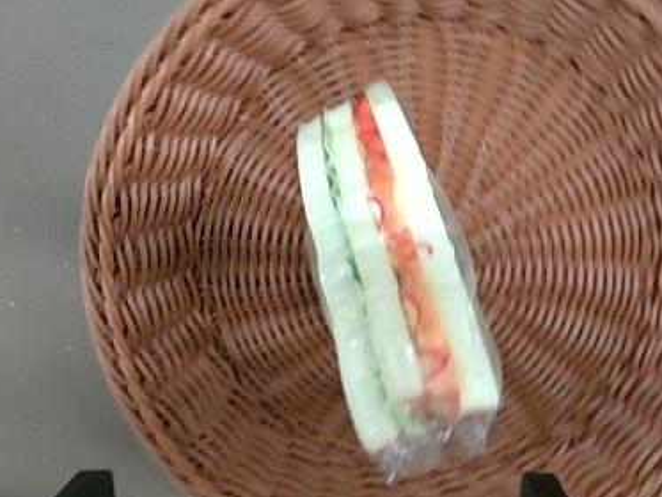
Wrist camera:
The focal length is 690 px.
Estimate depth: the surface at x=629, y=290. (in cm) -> Its depth is about 31.5 cm.
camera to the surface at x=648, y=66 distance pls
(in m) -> Depth: 0.273 m.
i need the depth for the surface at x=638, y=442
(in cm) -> It's about 30.2 cm away.
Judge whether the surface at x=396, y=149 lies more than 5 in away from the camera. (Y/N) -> Y
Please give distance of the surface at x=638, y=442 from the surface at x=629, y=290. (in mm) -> Roughly 70 mm in a straight line.
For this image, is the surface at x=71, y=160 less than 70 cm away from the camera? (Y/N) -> Y
